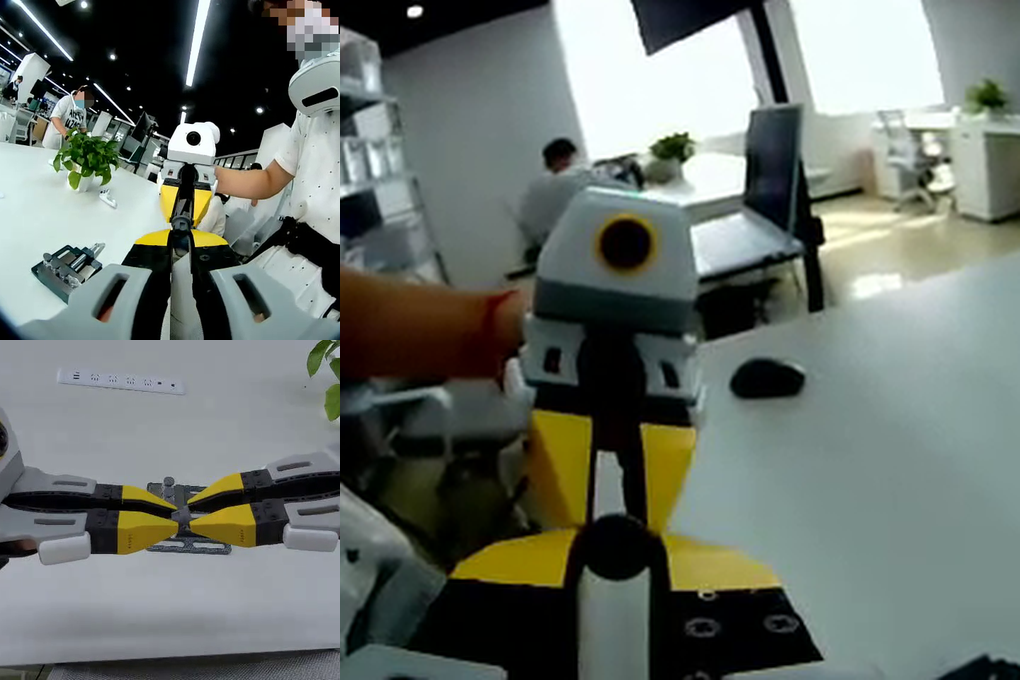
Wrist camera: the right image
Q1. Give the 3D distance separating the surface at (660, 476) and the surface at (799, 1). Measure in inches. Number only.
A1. 206.0

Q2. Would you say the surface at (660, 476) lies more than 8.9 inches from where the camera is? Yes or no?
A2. No.

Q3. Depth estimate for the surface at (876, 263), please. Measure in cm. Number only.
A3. 327.0

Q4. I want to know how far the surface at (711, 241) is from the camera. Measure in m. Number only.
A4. 1.032

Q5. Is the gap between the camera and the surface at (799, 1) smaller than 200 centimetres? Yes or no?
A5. No.

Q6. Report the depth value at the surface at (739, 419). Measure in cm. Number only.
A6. 63.3

